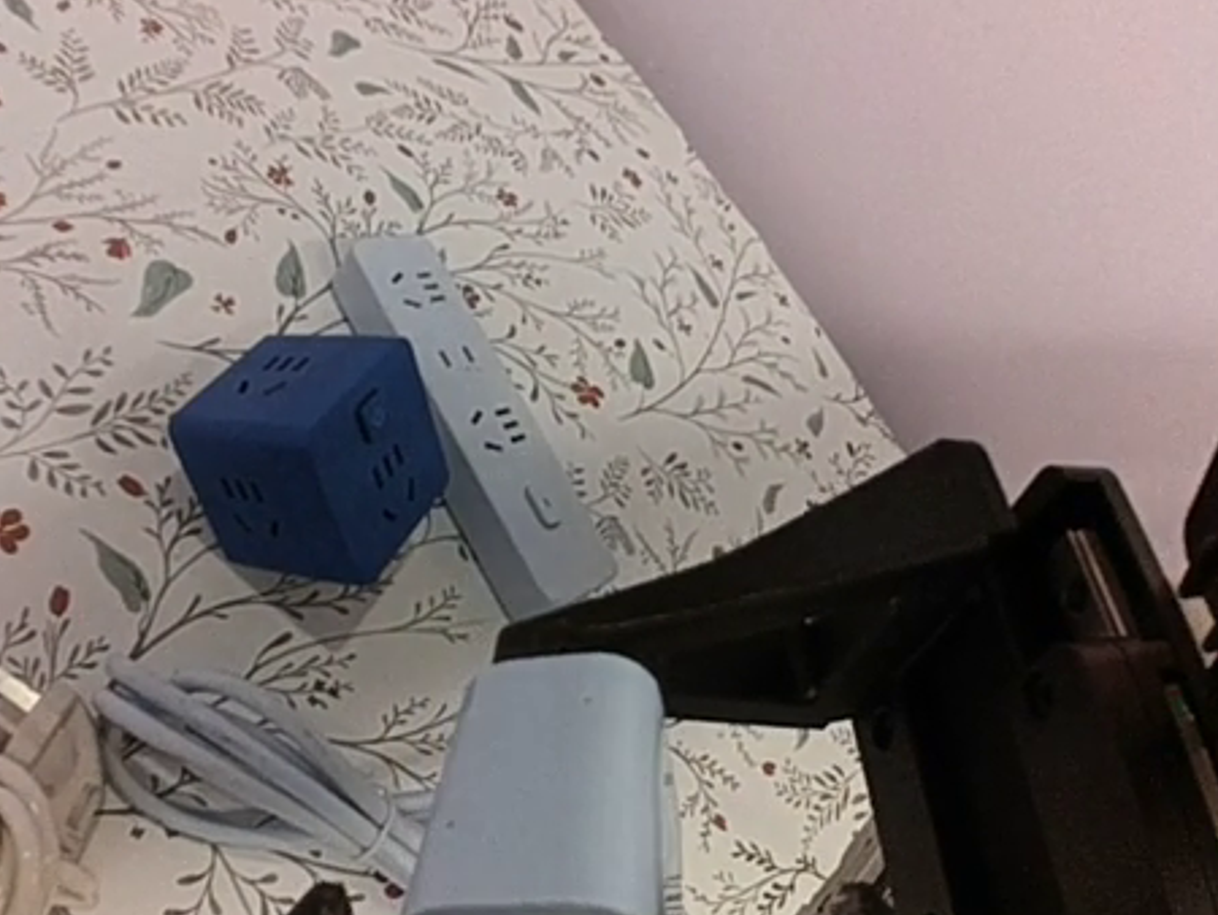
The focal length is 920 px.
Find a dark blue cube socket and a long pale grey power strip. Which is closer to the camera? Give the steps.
Dark blue cube socket: at (307, 448), depth ≈ 24.5 cm
Long pale grey power strip: at (529, 529), depth ≈ 35.0 cm
Comparison: 24.5 < 35.0
Closer to the camera: dark blue cube socket
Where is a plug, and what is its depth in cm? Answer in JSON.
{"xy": [47, 732], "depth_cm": 20.4}
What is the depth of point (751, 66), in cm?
69.1
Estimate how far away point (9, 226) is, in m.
0.298
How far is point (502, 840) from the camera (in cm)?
9.0
